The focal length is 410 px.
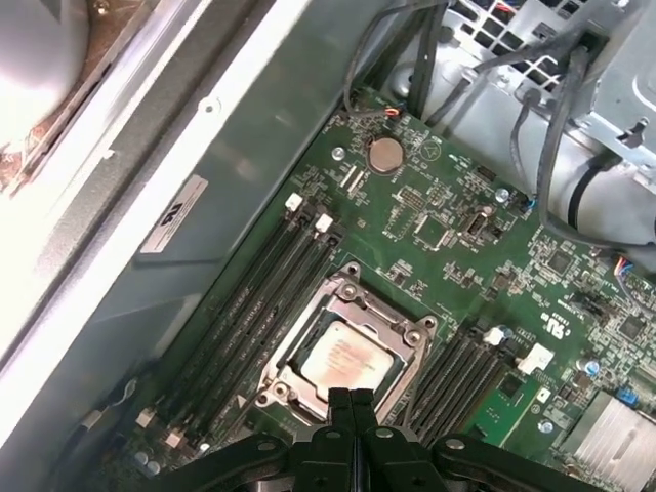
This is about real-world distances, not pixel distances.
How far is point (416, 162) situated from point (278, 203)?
8.6 cm

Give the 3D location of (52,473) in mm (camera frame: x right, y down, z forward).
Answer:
(-128, 104, 188)

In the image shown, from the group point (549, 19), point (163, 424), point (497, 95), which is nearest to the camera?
point (549, 19)

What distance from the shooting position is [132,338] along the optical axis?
18.6 centimetres

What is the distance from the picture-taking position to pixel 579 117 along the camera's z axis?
0.549 feet

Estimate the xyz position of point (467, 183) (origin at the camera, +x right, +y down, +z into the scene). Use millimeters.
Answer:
(85, -40, 242)

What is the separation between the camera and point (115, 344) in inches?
6.59

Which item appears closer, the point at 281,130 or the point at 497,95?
the point at 281,130

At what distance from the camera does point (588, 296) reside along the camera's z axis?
0.789ft

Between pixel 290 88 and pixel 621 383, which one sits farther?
pixel 621 383

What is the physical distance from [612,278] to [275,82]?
229mm

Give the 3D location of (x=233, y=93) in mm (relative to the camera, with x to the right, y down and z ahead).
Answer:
(-21, -36, 94)

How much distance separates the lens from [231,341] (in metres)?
0.240

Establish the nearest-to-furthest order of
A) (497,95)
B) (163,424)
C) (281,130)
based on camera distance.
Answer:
(281,130)
(163,424)
(497,95)

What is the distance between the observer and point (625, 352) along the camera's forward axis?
0.791 ft

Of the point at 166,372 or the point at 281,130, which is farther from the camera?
the point at 166,372

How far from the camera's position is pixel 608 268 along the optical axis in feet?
0.793

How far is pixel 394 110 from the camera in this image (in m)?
0.221

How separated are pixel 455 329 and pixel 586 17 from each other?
0.556 ft

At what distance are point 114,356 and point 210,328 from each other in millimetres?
66

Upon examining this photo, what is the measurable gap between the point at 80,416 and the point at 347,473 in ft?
0.499

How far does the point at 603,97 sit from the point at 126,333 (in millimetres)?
219

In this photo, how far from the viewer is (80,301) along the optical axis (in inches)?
3.66
